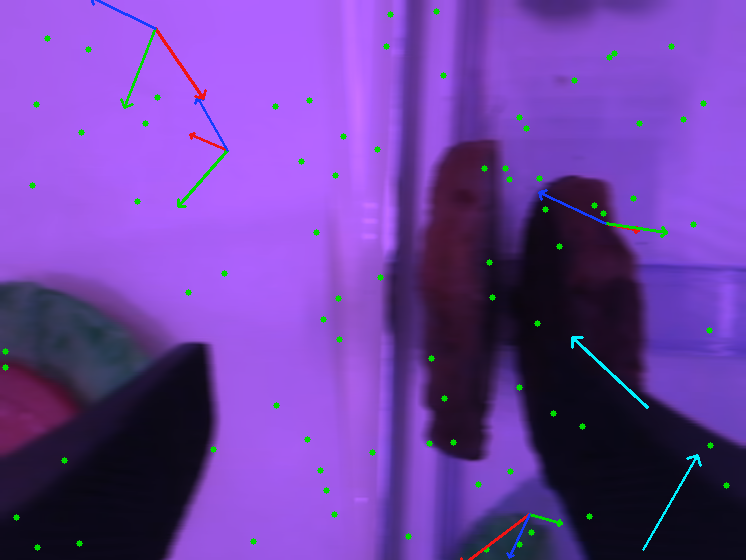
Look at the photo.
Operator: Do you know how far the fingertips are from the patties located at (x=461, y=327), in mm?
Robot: 25
